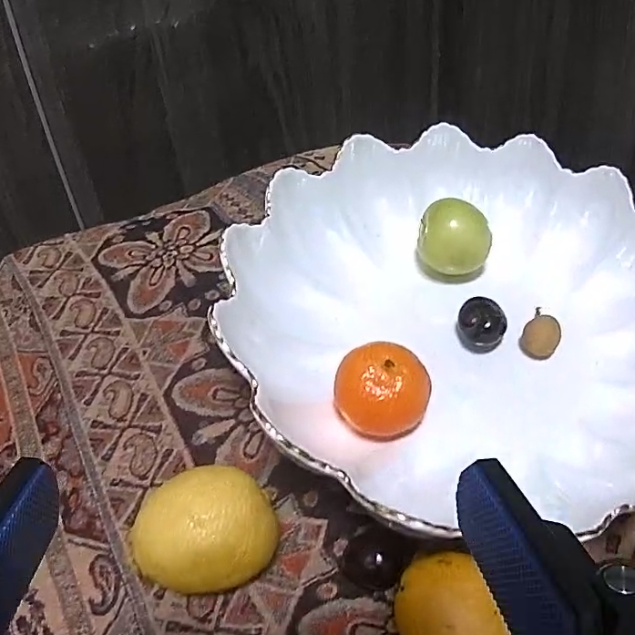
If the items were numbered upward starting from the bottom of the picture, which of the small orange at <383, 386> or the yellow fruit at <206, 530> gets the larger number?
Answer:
the small orange
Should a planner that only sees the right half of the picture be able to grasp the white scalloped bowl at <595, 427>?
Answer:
yes
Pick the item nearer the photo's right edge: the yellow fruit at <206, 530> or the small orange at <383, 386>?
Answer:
the small orange
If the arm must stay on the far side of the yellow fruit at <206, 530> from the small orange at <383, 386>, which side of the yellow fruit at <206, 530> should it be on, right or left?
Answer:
left
